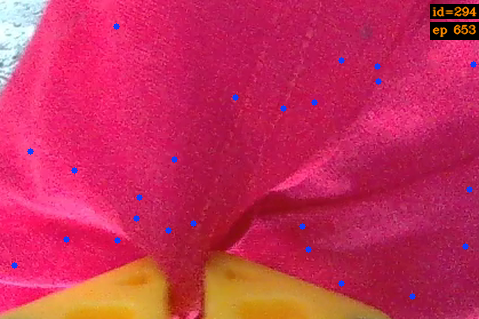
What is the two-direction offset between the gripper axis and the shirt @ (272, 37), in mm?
The offset is 18 mm to the right and 44 mm up.

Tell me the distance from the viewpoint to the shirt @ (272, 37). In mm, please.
Roughly 96 mm.

